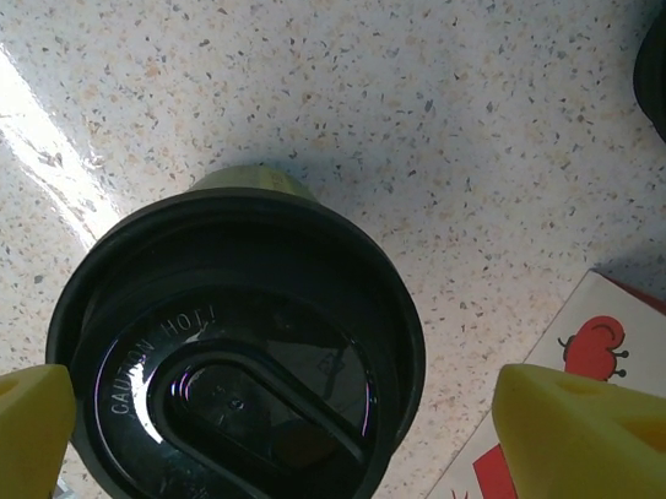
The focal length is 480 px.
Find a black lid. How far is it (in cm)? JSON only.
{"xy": [237, 336], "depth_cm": 9.5}
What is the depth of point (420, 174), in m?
0.21
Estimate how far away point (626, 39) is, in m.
0.20
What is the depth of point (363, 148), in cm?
20.8
